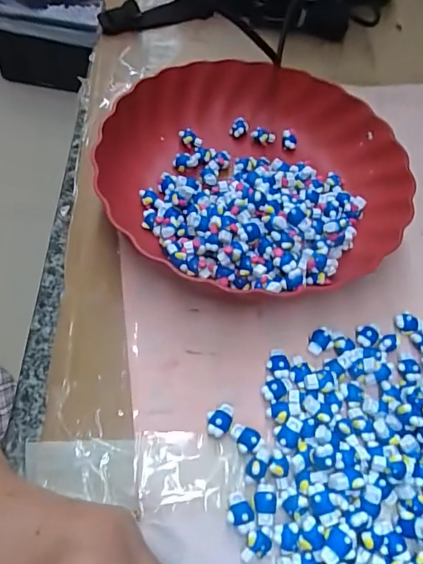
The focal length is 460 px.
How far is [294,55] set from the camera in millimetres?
559

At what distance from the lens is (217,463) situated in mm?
280

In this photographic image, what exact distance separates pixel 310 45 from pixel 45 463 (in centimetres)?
53.3

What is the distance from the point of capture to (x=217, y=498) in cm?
26.8

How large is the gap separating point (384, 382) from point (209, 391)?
0.119m

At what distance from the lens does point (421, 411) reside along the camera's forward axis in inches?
11.31

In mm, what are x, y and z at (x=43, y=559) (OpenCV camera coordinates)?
(-72, 119, 192)

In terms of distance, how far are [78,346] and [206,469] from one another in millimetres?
120

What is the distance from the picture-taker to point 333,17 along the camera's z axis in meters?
0.570

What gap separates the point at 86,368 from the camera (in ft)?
1.006

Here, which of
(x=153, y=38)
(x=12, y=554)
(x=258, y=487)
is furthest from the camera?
(x=153, y=38)

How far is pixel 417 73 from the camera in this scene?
581mm

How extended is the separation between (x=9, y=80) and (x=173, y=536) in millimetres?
1988

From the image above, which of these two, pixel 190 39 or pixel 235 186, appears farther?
pixel 190 39

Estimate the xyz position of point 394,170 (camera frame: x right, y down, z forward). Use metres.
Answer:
(0.152, -0.092, 0.388)

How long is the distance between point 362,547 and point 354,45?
20.61 inches

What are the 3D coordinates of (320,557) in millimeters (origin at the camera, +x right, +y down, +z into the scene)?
(59, 151, 247)

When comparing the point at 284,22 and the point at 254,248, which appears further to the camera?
the point at 284,22

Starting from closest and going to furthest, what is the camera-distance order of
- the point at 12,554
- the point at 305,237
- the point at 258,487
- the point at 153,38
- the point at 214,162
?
the point at 12,554 → the point at 258,487 → the point at 305,237 → the point at 214,162 → the point at 153,38

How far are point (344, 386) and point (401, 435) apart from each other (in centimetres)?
4.5

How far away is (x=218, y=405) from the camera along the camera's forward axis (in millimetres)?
298

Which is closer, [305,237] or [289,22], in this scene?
[305,237]

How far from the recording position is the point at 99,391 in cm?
29.9
